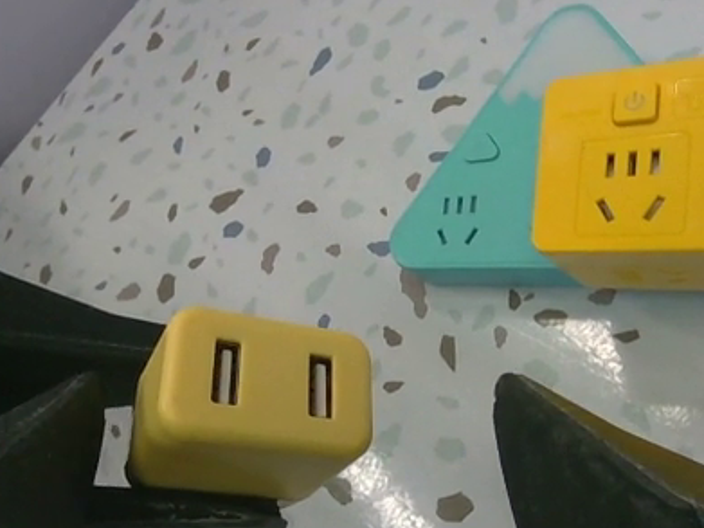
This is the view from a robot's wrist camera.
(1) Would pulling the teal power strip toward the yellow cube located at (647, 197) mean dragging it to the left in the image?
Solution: no
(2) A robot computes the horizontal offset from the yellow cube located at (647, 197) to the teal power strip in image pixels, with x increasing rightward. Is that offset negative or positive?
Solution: negative
